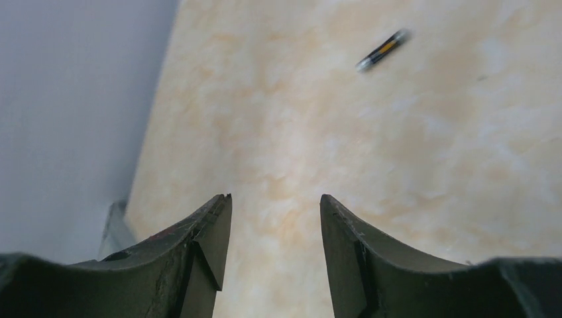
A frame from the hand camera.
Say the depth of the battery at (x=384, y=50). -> 231 mm
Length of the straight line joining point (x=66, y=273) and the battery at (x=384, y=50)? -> 247 mm
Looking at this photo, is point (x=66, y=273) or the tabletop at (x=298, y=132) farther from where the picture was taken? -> the tabletop at (x=298, y=132)
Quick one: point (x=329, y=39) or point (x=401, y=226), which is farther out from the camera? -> point (x=329, y=39)
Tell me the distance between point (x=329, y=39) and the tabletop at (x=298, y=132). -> 94 mm
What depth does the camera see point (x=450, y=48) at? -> 206 mm
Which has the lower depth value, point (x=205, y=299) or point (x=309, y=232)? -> point (x=205, y=299)
